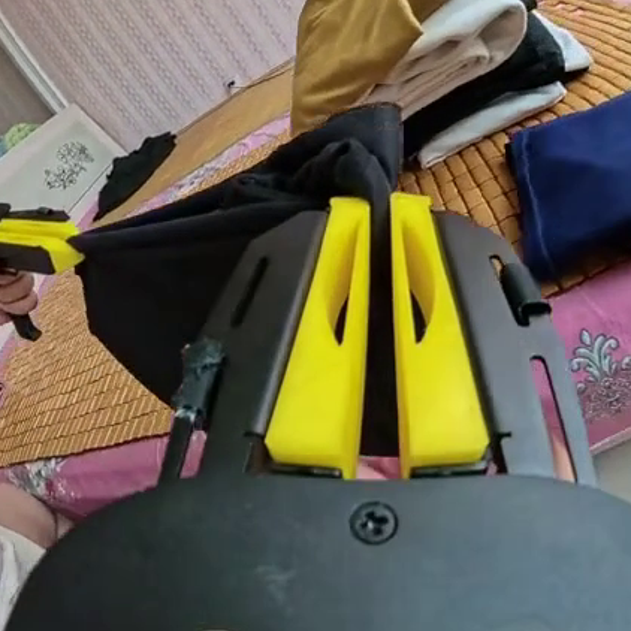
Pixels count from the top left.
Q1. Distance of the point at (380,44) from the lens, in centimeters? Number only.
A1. 40.7

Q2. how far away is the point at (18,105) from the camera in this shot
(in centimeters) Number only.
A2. 188.8

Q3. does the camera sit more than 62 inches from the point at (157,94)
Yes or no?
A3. yes

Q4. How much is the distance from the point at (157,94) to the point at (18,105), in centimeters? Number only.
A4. 86.0

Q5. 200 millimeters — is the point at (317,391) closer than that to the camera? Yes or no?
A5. yes

